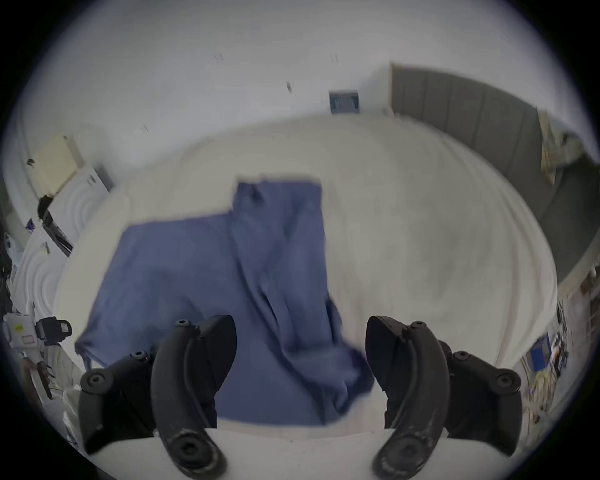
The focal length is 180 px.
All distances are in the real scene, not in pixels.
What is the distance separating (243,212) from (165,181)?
556 millimetres

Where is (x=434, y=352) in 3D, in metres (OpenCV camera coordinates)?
(0.053, 0.044, 0.048)

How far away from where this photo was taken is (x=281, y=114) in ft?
2.83

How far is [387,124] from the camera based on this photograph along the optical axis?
616 mm

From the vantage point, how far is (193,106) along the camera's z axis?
2.384 feet

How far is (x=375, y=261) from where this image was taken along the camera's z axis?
0.804 ft

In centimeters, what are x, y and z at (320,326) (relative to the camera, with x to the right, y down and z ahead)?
(2.4, 10.0, 18.9)

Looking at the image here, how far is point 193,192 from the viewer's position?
442 millimetres

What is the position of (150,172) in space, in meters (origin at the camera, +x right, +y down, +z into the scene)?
(-0.854, -0.386, 0.732)

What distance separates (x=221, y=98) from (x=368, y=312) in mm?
1175

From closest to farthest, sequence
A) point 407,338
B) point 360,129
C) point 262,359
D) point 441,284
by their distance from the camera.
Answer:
point 407,338 < point 262,359 < point 441,284 < point 360,129

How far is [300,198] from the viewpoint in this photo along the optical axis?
29.9cm

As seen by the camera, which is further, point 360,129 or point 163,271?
point 360,129

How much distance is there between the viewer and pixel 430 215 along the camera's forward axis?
10.94 inches

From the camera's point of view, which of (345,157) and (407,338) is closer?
(407,338)

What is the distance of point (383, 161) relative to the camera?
40.4 centimetres

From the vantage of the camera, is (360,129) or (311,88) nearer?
(360,129)

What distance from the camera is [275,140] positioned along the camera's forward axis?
2.023ft

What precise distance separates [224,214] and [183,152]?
0.88m

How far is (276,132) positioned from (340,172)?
1.617 ft

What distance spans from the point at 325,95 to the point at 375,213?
92.3 cm

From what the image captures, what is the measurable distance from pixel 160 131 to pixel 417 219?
4.640 ft

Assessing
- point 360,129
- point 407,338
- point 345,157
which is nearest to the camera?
point 407,338
